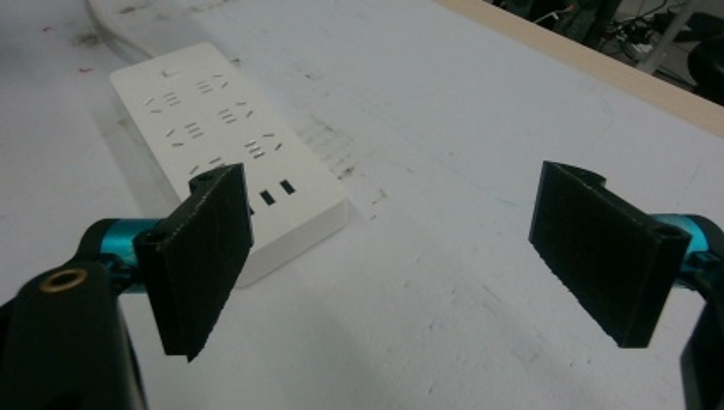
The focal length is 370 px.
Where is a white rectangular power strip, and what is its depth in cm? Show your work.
Position in the image: (209, 123)
Edge pixels: (172, 186), (279, 116)
Span in the image = √((279 - 172)² + (186 - 116)²) = 128 px
True span ≈ 8.6 cm
Distance = focal length × true span / span in the image = 370 × 8.6 / 128 = 24.9 cm
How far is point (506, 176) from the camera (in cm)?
27.7
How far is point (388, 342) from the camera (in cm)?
20.3
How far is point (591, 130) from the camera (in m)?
0.311
